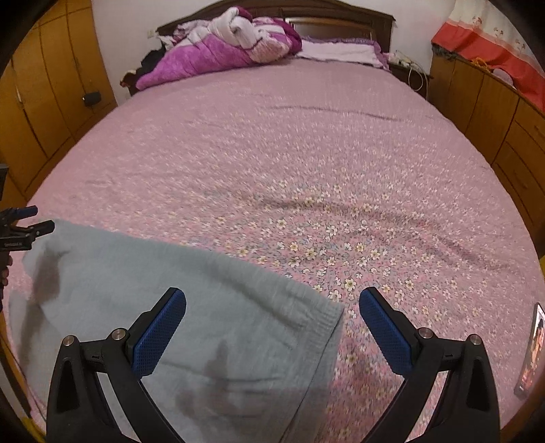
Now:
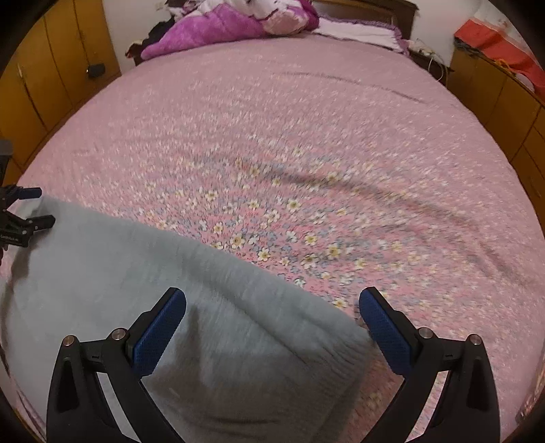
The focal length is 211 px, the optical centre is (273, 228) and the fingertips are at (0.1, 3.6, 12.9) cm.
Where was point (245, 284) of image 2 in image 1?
[251, 277]
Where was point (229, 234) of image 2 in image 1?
[236, 247]
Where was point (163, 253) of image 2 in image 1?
[188, 262]
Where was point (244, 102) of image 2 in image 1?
[238, 140]
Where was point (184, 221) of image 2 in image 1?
[202, 240]
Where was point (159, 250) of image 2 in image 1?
[184, 260]
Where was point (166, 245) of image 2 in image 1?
[191, 257]
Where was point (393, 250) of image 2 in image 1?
[357, 250]
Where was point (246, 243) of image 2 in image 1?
[249, 252]
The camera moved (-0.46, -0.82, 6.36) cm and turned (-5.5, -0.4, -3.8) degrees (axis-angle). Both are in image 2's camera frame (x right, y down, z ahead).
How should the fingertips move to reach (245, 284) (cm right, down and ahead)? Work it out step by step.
Match in image 1: (251, 277)
Lens distortion: small
With the camera's turn undone = (251, 277) rotated by (5.5, 0.4, 3.8) degrees = (250, 255)
Shift in y = 255 - 284 = -29 px
Pixels from centre = 255 - 228 = 27 px
Depth = (focal length · move down - pixels from centre · move ahead) / shift = (211 · (-0.82) - 27 · 6.36) / (-29) = (-173.02 - 171.72) / (-29) = -344.74 / (-29) = 11.9 cm
Right of the camera = (x - centre x) · depth / focal length = (245 - 273) · 11.9 / 211 = -1.6 cm
Down from the camera = (y - centre y) · depth / focal length = (284 - 228) · 11.9 / 211 = 3.2 cm
From the fingertips = (right, down, depth) - fingertips = (-1.6, 3.2, 11.9) - (0.1, 3.6, 12.9) = (-1.7, -0.4, -1.0) cm
Between the fingers? yes
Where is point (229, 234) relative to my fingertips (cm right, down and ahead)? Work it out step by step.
Match in image 1: (236, 247)
Lens distortion: small
With the camera's turn undone = (236, 247) rotated by (5.5, 0.4, 3.8) degrees = (237, 224)
Shift in y = 224 - 234 = -10 px
Pixels from centre = 224 - 228 = -4 px
Depth = (focal length · move down - pixels from centre · move ahead) / shift = (211 · (-0.82) - (-4) · 6.36) / (-10) = (-173.02 - (-25.44)) / (-10) = -147.58 / (-10) = 14.8 cm
Right of the camera = (x - centre x) · depth / focal length = (229 - 273) · 14.8 / 211 = -3.1 cm
Down from the camera = (y - centre y) · depth / focal length = (234 - 228) · 14.8 / 211 = 0.4 cm
From the fingertips = (right, down, depth) - fingertips = (-3.1, 0.4, 14.8) - (0.1, 3.6, 12.9) = (-3.2, -3.2, 1.9) cm
Between the fingers? no
